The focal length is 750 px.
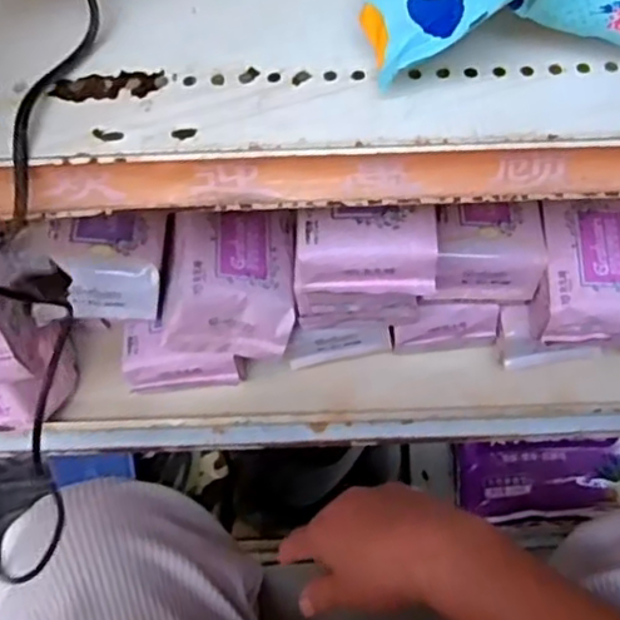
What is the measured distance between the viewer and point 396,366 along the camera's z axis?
60.3 centimetres

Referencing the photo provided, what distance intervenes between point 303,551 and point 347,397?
0.459 ft

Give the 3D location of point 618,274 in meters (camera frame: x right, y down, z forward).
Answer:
(0.196, -0.022, 0.450)

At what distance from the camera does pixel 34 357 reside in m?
0.520

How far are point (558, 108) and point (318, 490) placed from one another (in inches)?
19.20

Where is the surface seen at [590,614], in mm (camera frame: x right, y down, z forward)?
(147, 157, 390)

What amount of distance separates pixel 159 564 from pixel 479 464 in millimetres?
382

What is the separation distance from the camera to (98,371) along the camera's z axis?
2.037 ft

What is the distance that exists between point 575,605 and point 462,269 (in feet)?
0.653

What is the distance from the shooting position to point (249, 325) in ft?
1.652

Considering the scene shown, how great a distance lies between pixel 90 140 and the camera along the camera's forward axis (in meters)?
0.326

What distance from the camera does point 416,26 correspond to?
288mm

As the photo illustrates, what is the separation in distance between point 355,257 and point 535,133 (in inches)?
5.43

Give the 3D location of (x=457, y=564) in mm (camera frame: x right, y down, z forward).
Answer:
(80, 132, 401)

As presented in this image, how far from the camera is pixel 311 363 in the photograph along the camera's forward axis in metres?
0.560

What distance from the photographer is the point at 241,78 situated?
0.333 m

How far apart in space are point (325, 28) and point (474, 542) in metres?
0.278

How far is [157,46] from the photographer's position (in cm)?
34.8
